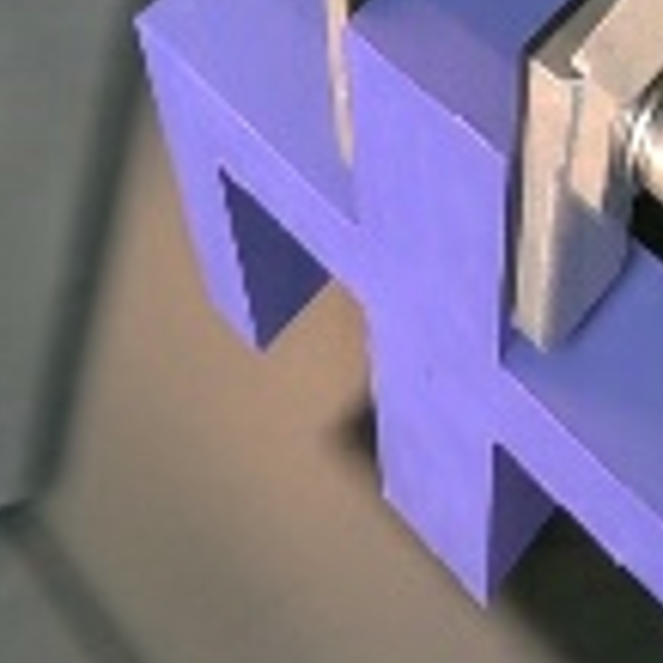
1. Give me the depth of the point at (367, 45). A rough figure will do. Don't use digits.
Fourteen centimetres.
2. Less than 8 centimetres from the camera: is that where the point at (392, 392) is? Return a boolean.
False
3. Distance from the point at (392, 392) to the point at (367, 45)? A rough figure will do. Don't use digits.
Six centimetres.
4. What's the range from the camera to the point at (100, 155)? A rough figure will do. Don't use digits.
Thirty-seven centimetres.
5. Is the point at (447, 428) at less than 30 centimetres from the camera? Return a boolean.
True
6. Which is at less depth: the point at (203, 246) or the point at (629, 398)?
The point at (629, 398).
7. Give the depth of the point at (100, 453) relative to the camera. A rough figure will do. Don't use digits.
Thirty-nine centimetres.
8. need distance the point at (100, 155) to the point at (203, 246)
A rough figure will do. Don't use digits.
Fifteen centimetres.
